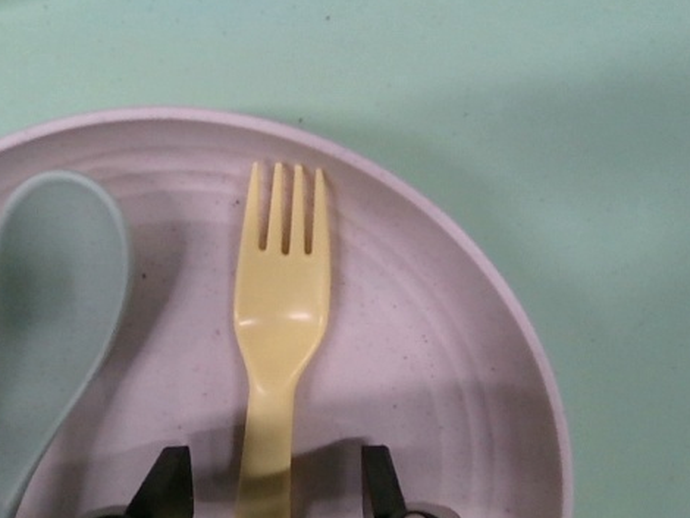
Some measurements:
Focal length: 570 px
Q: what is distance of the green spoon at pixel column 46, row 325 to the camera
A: 143 millimeters, roughly.
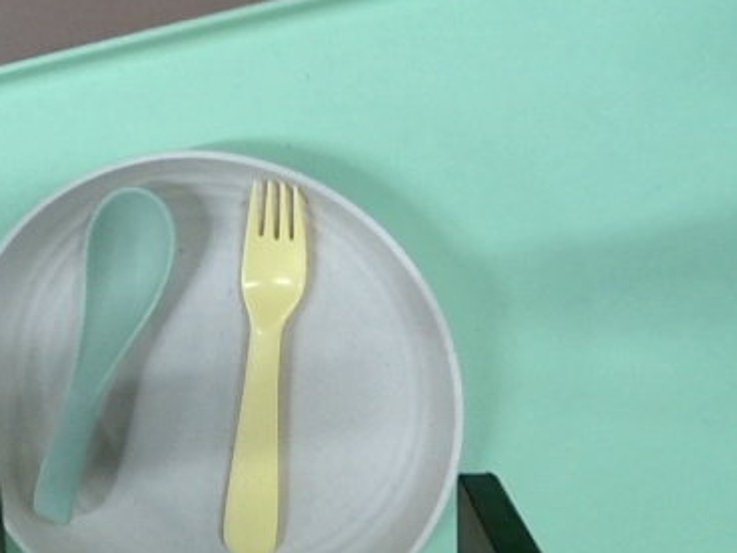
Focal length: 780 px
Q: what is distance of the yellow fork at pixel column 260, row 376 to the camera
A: 309 millimeters, roughly.
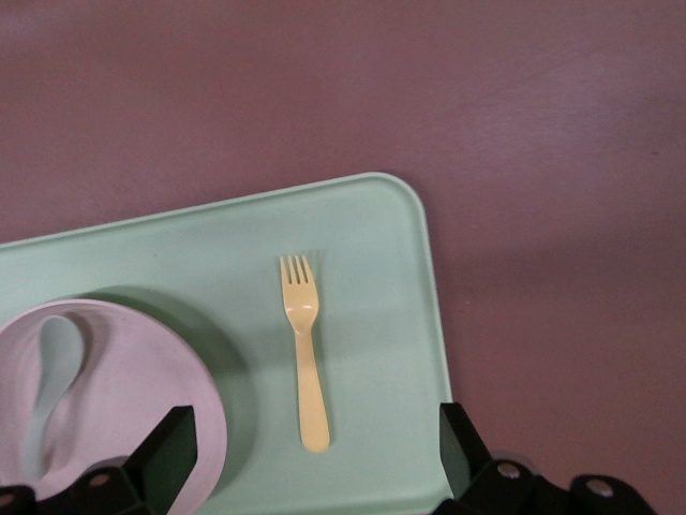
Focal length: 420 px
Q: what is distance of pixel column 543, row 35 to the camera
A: 262 millimeters, roughly.
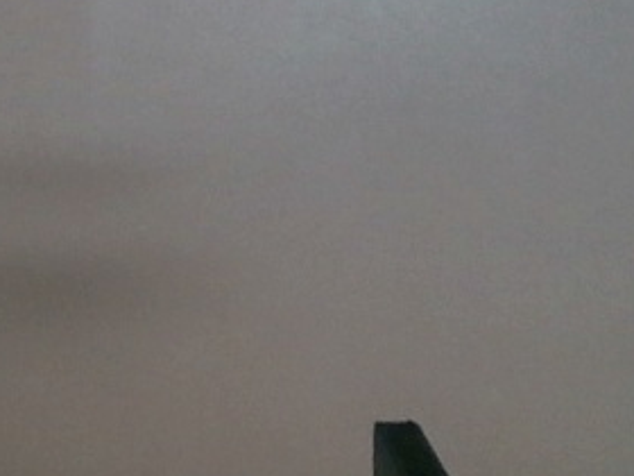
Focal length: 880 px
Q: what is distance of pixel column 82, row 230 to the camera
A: 621 millimeters, roughly.
